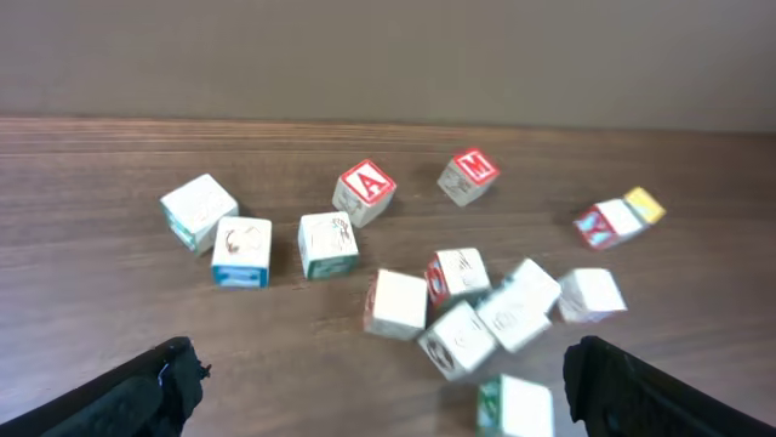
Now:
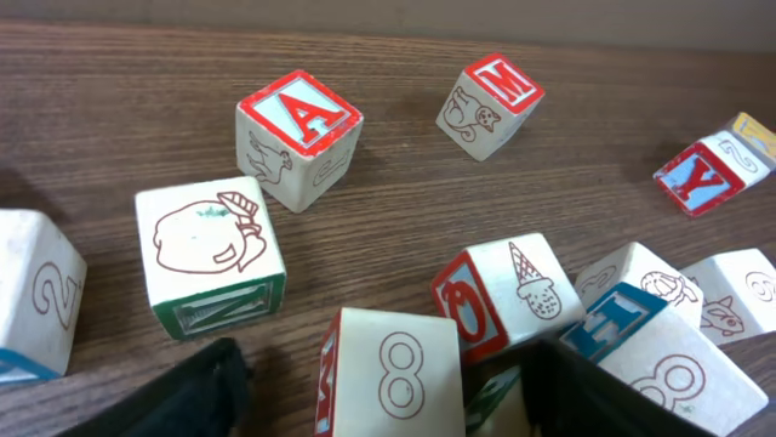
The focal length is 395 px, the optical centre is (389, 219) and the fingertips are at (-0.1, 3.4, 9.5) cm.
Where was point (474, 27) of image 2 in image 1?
[471, 118]
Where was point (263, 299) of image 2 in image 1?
[346, 265]
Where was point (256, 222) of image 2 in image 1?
[347, 232]
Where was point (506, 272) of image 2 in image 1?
[454, 264]
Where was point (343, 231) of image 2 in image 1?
[381, 238]
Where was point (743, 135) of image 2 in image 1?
[632, 202]
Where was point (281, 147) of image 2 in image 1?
[357, 199]
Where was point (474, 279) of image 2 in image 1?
[439, 266]
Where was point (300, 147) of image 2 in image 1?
[365, 199]
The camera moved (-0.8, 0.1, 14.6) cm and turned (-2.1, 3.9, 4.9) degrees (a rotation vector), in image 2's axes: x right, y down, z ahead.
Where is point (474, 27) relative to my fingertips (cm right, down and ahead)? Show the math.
Match in image 1: (471, 118)
Lens distortion: small
With the camera's turn undone = (471, 118) rotated by (2.1, -3.9, -4.9) degrees = (435, 98)
Shift in y = 98 - 27 = 71 px
Pixels from centre = 98 - 219 = -121 px
Depth = (focal length · move down - pixels from centre · move ahead) / shift = (395 · 0.1 - (-121) · 14.6) / 71 = (39.5 - (-1766.6)) / 71 = 1806.1 / 71 = 25.4 cm
Right of the camera ≈ 5.6 cm
Down from the camera ≈ -12.5 cm
From the fingertips = (right, down, depth) - fingertips = (5.6, -12.5, 25.4) - (-0.1, 3.4, 9.5) = (5.7, -15.9, 15.9) cm
If I closed now, would that point be between the fingertips? no
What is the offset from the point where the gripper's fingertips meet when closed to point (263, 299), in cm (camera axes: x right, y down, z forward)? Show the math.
Match in image 1: (346, 265)
Lens distortion: small
With the camera's turn undone = (346, 265) rotated by (2.1, -3.9, -4.9) degrees = (322, 255)
Shift in x = 322 - 263 = 59 px
Pixels from centre = 322 - 389 = -67 px
Depth = (focal length · move right - pixels from centre · move ahead) / shift = (395 · (-0.8) - (-67) · 14.6) / 59 = (-316 - (-978.2)) / 59 = 662.2 / 59 = 11.2 cm
Right of the camera = (x - centre x) · depth / focal length = (263 - 389) · 11.2 / 395 = -3.6 cm
Down from the camera = (y - centre y) · depth / focal length = (299 - 219) · 11.2 / 395 = 2.3 cm
From the fingertips = (right, down, depth) - fingertips = (-3.6, 2.3, 11.2) - (-0.1, 3.4, 9.5) = (-3.5, -1.1, 1.7) cm
If I closed now, would that point be between the fingertips? no
